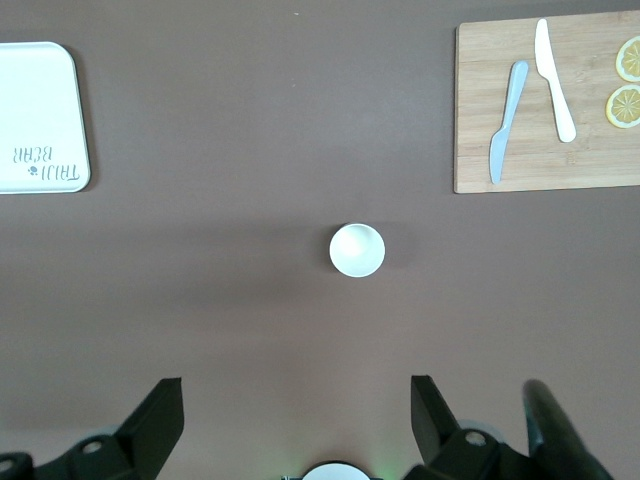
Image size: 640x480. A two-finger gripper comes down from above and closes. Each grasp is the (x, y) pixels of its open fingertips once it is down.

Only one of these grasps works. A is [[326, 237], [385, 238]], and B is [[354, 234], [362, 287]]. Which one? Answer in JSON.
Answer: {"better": "A", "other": "slips"}

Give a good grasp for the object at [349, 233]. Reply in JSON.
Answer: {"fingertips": [[326, 252], [386, 239]]}

